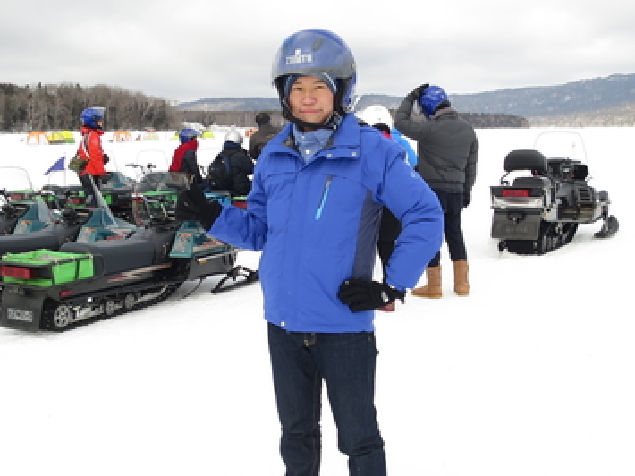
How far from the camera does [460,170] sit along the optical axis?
590 centimetres

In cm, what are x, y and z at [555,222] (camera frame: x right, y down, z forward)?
(304, -19, 823)

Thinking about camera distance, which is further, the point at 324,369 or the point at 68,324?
the point at 68,324

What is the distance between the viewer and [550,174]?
28.3 ft

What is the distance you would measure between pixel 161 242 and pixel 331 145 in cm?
467

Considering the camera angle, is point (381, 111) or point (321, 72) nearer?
point (321, 72)

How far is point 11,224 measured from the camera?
25.6ft

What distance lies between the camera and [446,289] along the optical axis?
6.43 metres

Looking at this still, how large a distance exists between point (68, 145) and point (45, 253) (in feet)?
96.3

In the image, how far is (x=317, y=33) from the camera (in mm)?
2258

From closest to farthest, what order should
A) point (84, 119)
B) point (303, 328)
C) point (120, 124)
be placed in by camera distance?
point (303, 328)
point (84, 119)
point (120, 124)

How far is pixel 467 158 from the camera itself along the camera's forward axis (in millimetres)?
5961

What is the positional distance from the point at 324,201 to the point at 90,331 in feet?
13.3

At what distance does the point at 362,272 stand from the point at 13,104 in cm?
7991

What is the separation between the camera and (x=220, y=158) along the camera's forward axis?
438 cm

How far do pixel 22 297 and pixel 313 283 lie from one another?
4.20 meters

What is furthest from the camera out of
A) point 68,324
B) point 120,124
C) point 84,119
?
point 120,124

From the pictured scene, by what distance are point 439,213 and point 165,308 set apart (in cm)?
467

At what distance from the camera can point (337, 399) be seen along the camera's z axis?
2.21 metres

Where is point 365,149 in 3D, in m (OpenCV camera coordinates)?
(0.16, -0.30, 2.17)

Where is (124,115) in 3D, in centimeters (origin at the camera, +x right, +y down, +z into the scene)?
(-2339, -1489, 7979)

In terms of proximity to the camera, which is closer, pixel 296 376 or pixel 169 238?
pixel 296 376

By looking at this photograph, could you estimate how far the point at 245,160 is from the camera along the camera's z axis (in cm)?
539
